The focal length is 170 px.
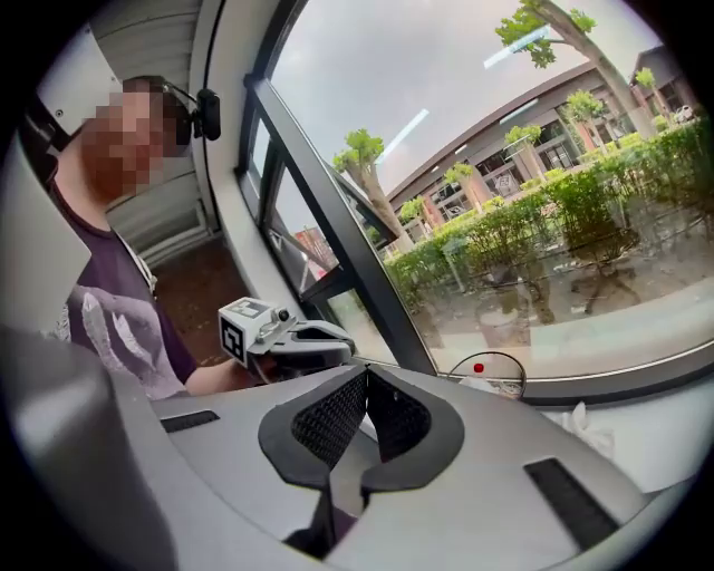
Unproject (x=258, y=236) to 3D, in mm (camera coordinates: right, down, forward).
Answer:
(-744, -335, 1096)

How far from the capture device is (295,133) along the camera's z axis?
1.743 ft

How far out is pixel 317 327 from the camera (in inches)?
9.59

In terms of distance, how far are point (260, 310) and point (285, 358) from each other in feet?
0.271

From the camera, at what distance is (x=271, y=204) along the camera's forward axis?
0.901 meters

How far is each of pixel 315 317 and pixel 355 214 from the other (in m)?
0.811

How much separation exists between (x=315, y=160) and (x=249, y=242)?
81.4 cm

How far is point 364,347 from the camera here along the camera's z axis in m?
1.046

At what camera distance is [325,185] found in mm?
554

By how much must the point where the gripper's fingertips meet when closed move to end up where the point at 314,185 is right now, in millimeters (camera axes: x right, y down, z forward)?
(-156, -394, 426)

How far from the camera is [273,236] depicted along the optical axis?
108.9 cm

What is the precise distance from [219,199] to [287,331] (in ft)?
4.562

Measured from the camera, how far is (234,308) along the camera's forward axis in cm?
20.8

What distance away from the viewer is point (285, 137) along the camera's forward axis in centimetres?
50.7

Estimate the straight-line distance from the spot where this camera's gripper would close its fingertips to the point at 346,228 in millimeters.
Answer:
519

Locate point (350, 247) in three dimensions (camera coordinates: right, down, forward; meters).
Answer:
(-0.033, -0.121, 0.559)

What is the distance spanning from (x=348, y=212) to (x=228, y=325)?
1.704 ft

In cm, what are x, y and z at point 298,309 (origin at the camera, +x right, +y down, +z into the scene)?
(-44.5, 19.0, 115.8)

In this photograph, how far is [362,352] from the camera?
3.614 feet

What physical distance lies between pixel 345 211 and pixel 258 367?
54.1 cm
